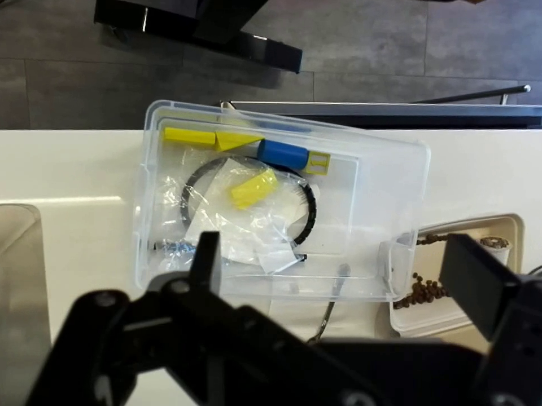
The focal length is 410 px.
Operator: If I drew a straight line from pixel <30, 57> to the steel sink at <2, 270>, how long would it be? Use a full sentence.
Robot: Between pixel <30, 57> and the steel sink at <2, 270>, the distance is 39.2 inches.
